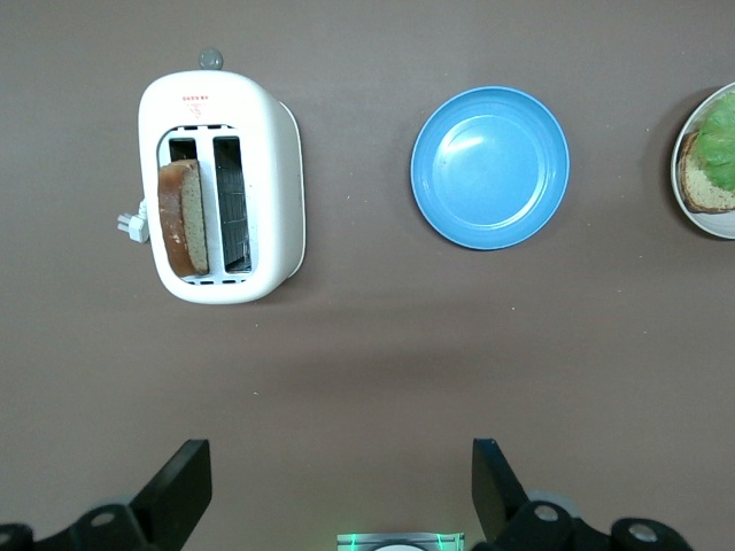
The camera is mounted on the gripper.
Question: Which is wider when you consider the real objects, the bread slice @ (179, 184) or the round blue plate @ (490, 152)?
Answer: round blue plate

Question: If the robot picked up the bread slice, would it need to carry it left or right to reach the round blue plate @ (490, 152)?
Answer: right

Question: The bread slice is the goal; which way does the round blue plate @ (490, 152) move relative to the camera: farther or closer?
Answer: closer

